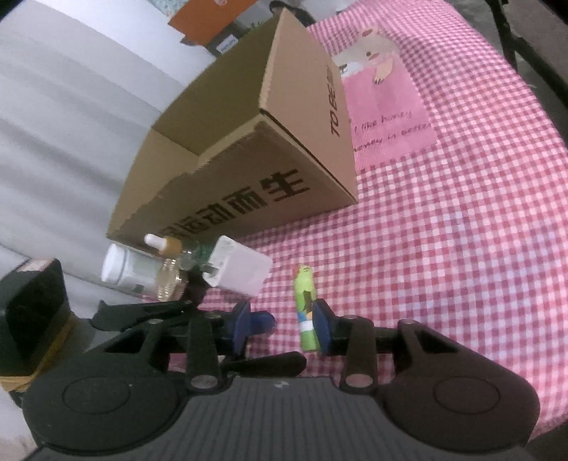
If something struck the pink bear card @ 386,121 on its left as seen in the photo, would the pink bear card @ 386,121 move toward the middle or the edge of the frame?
the edge
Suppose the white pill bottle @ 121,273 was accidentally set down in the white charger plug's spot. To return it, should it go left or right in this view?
left
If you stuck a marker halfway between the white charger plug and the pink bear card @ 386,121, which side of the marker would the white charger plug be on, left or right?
left
